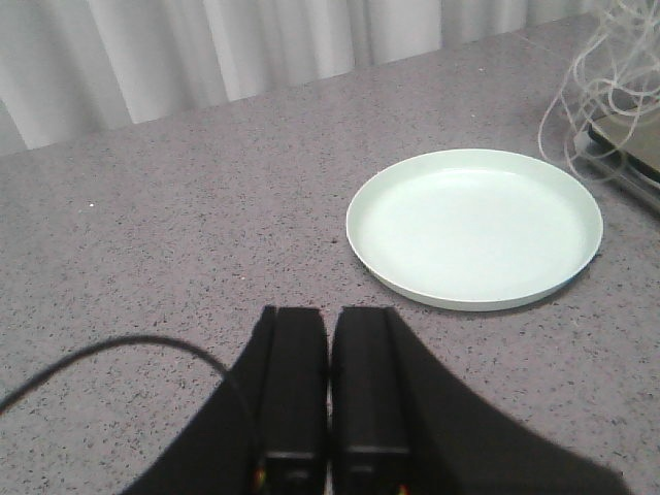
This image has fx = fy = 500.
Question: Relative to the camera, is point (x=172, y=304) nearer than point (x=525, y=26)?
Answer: Yes

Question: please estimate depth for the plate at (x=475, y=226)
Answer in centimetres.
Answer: 40.3

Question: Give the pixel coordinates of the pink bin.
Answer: No pink bin in this image

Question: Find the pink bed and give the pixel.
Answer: Not in view

